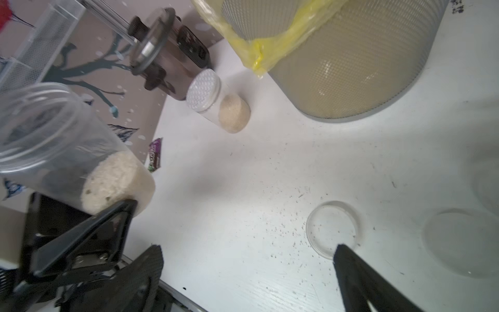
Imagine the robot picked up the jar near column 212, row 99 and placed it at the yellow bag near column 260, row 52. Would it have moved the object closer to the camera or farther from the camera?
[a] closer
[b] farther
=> a
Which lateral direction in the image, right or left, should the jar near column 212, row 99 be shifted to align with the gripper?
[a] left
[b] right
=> b
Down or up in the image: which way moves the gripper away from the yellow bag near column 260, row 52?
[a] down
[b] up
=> a
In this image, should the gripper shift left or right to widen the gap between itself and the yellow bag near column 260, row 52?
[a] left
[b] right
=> a
